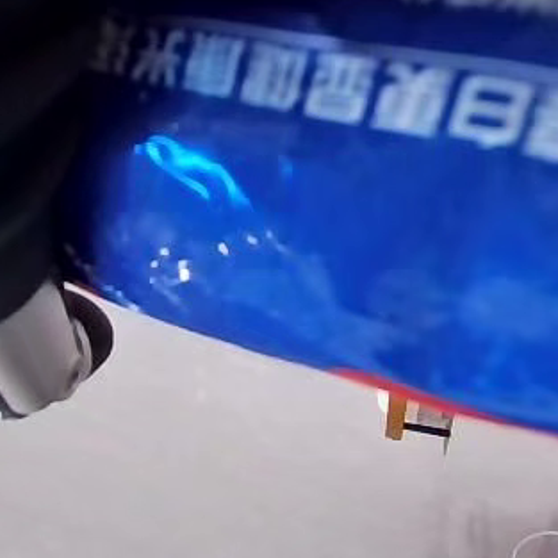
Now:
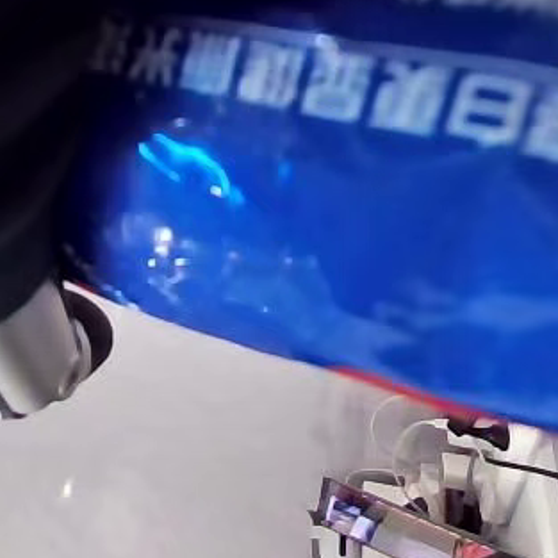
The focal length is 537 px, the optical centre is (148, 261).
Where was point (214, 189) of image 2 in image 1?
moved
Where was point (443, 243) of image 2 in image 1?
on the gripper
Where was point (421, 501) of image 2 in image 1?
out of view
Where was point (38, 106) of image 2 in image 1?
on the gripper
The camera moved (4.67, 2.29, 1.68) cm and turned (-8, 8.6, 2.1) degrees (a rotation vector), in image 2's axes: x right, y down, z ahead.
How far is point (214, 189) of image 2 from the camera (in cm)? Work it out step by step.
In image 1: it moved, so can't triangulate
Depth by eye ~ 7.2 cm
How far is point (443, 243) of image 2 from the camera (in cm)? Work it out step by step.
In image 1: it moves with the camera, so can't triangulate
Depth by eye ~ 6.2 cm
